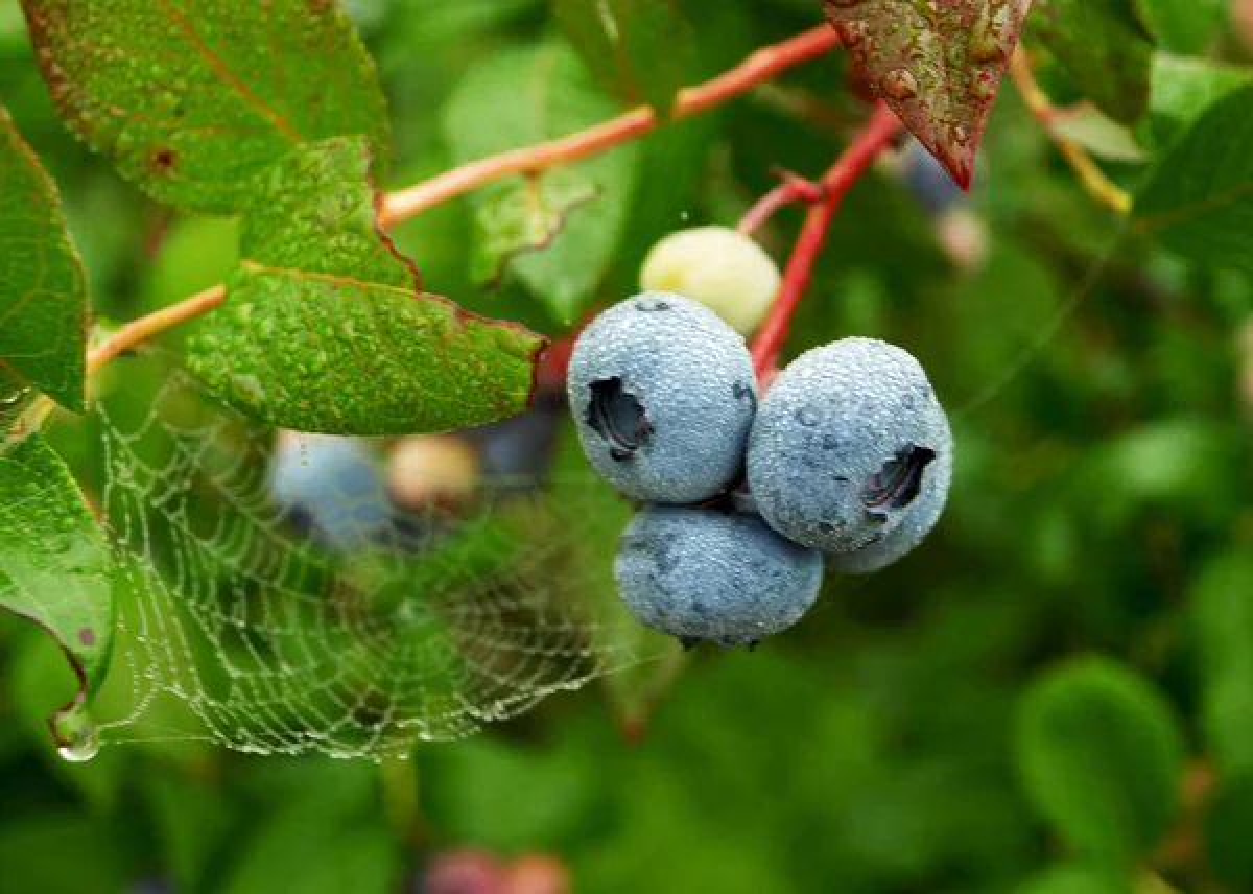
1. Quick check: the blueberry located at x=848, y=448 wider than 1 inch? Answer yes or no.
No.
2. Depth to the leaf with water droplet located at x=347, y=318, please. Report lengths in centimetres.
Roughly 14 centimetres from the viewpoint.
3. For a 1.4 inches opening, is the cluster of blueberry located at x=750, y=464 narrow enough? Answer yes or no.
Yes.
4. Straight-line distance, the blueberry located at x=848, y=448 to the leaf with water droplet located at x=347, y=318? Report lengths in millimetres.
approx 35 millimetres
